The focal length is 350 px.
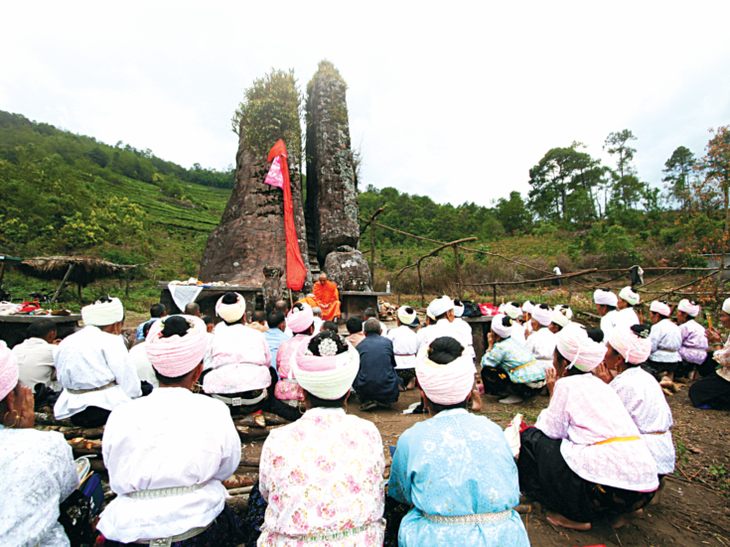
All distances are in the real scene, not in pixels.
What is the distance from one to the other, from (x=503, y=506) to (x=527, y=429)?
53.1 inches

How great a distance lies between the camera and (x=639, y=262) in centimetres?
1864

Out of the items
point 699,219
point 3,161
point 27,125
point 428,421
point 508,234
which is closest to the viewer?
point 428,421

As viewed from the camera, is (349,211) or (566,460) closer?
(566,460)

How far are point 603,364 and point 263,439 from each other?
330cm

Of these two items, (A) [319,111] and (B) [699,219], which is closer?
(A) [319,111]

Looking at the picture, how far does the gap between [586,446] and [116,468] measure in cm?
260

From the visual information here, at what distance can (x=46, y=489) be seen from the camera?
5.16 feet

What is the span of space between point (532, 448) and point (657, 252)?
24.3 meters

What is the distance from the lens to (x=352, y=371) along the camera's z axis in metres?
1.88

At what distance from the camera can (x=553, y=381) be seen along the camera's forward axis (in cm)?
307

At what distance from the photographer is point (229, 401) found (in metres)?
3.73

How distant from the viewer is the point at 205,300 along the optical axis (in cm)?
806

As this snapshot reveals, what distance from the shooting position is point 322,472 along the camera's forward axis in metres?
1.52

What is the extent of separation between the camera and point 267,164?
36.7ft

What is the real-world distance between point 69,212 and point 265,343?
79.3 ft

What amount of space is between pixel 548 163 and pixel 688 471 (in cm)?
4648

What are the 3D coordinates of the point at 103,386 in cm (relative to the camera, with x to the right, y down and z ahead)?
(-232, 101, 318)

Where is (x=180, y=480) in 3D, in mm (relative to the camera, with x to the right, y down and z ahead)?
(-822, 924, 1584)

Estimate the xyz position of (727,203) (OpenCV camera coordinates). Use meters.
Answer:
(8.87, -1.73, 8.34)

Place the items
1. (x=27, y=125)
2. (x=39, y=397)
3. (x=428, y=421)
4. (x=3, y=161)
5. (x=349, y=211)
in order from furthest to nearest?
1. (x=27, y=125)
2. (x=3, y=161)
3. (x=349, y=211)
4. (x=39, y=397)
5. (x=428, y=421)

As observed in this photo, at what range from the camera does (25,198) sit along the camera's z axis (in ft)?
64.8
